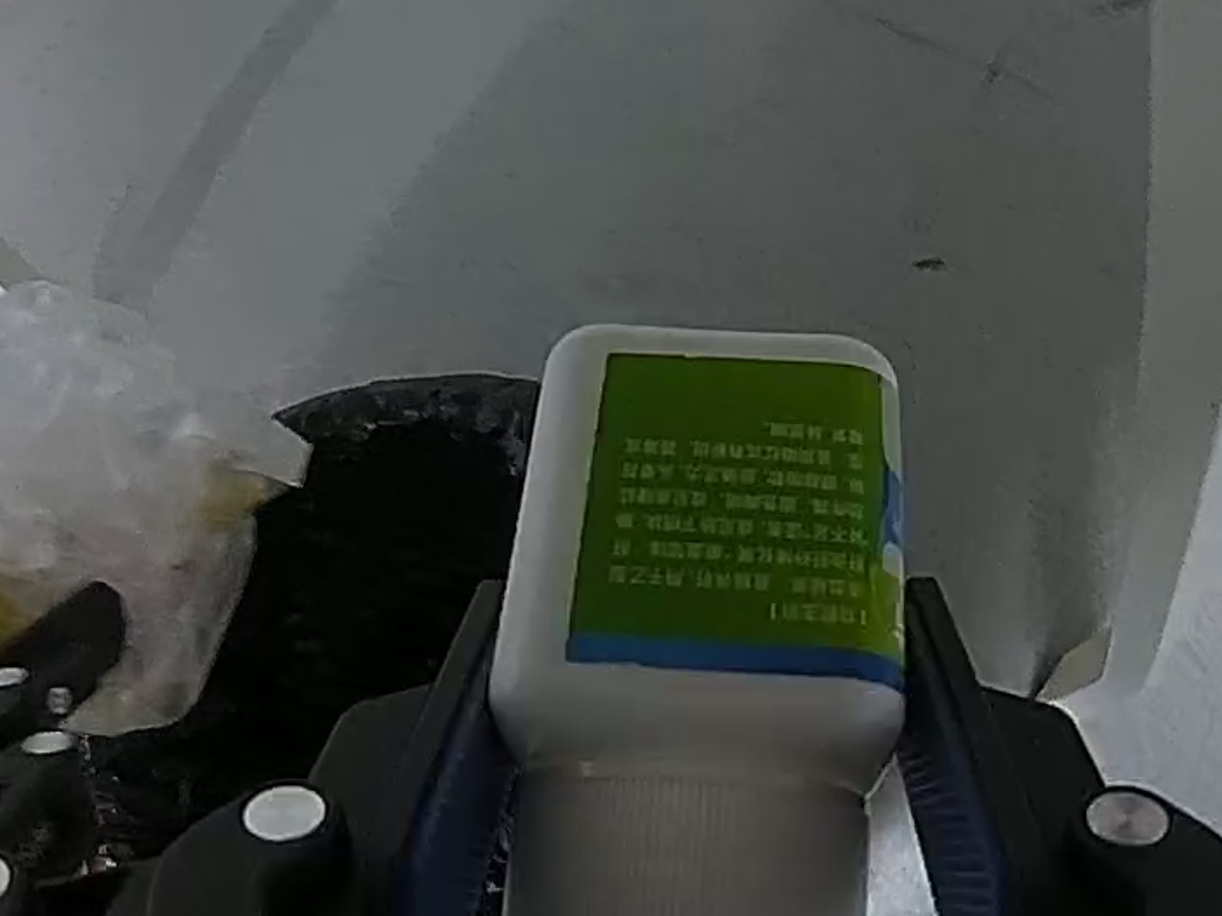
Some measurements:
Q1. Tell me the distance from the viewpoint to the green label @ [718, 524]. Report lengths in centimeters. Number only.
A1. 10.0

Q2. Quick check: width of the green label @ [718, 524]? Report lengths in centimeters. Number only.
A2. 3.0

